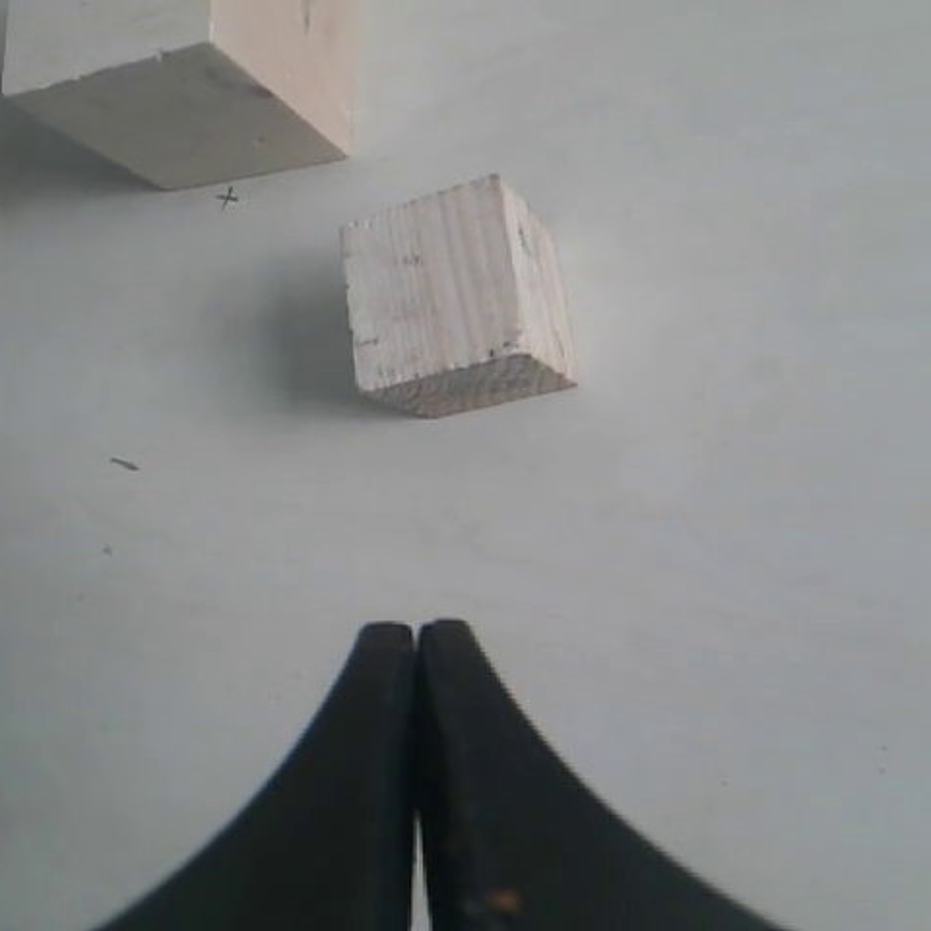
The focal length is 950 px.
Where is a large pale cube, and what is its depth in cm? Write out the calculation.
Position in the image: (194, 92)
Edge pixels: (4, 94), (352, 94)
Size in pixels = 352 − 4 = 348 px
Actual size ≈ 11.1 cm
Depth = focal length × actual size / size in pixels = 950 × 11.1 / 348 = 30.3 cm
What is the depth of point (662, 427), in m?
0.277
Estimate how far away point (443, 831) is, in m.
0.086
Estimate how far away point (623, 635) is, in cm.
27.3
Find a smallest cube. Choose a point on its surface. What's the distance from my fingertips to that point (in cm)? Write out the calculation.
Where the fingertips would meet: pixel (416, 697), depth ≈ 12.0 cm
Smallest cube: pixel (456, 301), depth ≈ 25.6 cm
Forward = object depth − fingertip depth = 25.6 − 12.0 = 13.6 cm
Right of the fingertips ≈ 1.3 cm
Down from the fingertips ≈ -6.8 cm
Straight-line distance = √(forward² + right² + down²) = √(13.6² + 1.3² + (-6.8)²) = 15.3 cm
